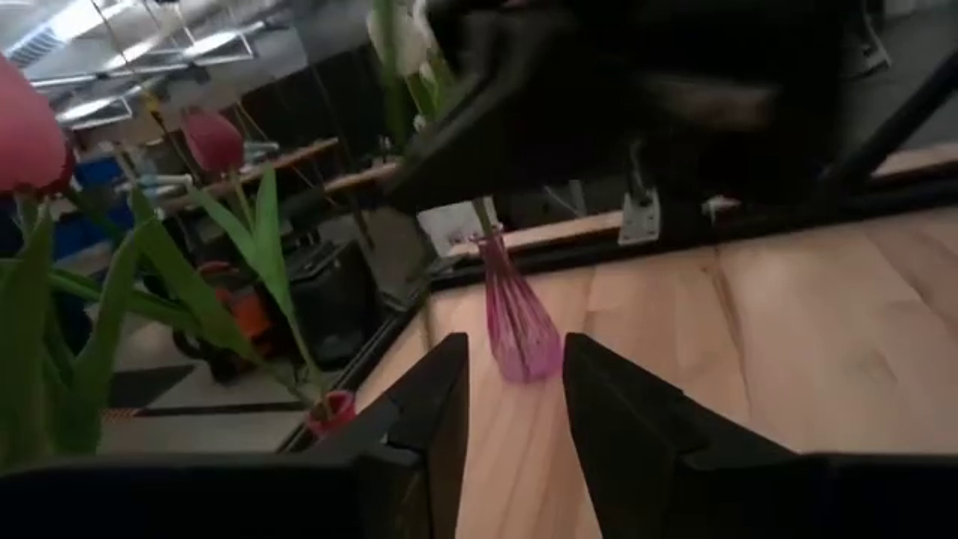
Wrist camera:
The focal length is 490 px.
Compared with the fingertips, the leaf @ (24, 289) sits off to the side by 6.0 inches to the left.
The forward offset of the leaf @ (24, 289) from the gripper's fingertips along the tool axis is 1.6 inches.
